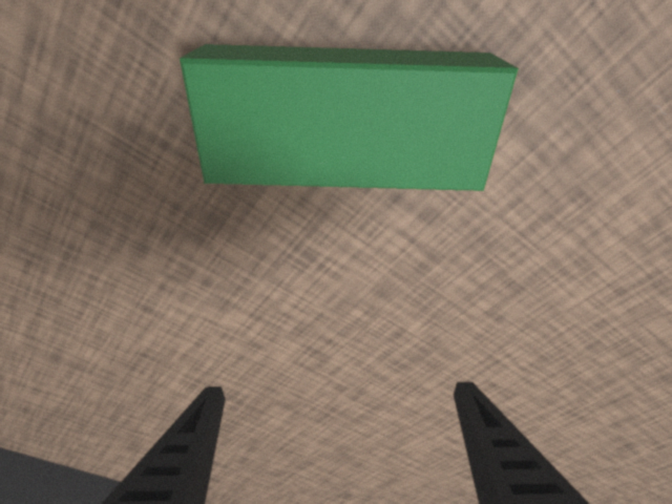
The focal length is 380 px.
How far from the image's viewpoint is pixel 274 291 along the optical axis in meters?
0.243

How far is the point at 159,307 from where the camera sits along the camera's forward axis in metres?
0.252

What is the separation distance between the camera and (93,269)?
233 millimetres

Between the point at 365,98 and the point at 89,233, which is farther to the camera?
the point at 89,233

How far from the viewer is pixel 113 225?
0.703 feet

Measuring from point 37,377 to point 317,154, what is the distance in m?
0.302

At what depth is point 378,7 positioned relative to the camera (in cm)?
15.2

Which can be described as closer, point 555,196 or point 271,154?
point 271,154

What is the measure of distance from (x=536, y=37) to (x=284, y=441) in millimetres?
353

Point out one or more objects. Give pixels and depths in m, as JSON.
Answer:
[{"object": "block", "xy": [347, 116], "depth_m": 0.143}]

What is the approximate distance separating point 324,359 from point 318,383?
3.0 centimetres

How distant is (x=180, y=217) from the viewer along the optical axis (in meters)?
0.211

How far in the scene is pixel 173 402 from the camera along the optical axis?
0.318 m

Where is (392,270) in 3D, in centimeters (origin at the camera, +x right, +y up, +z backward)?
(3.4, -1.1, -23.1)

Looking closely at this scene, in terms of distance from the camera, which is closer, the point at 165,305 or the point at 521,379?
the point at 165,305

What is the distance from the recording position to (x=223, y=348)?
0.905 feet

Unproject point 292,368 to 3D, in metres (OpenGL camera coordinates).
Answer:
(-0.033, -0.088, -0.289)

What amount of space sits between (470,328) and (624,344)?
11.2cm
